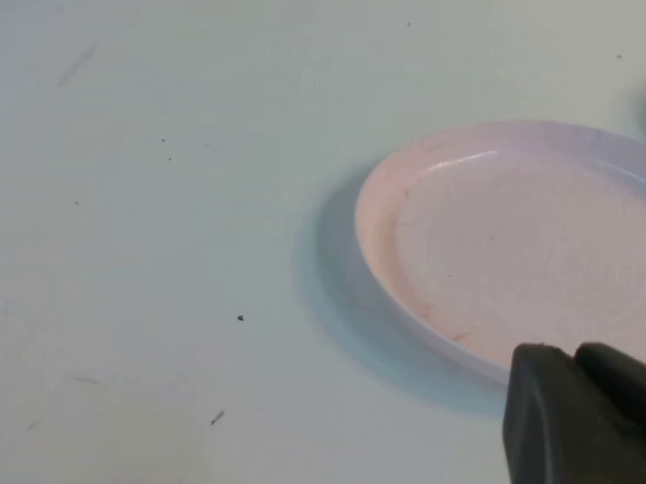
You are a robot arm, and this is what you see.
what depth is pixel x=640, y=314 at
(Unit: cm) Roughly is fine. Digits only.
Answer:
29
From this vantage point, how far off is pixel x=248, y=185 in cm? Roughly is fine. Digits only.
Answer:
36
How far is pixel x=611, y=261 from where the picture was taken in cm? Roughly is fine. Digits only.
Answer:
31
What depth would a depth sensor at the camera report for pixel x=452, y=369 in cm? Roughly is fine. Digits only.
Answer:
27
So which is further, pixel x=575, y=42 or pixel x=137, y=121?
Answer:
pixel x=575, y=42
How far back from the lens is pixel x=517, y=275 in cm? Roughly is fine. Digits only.
Answer:
31
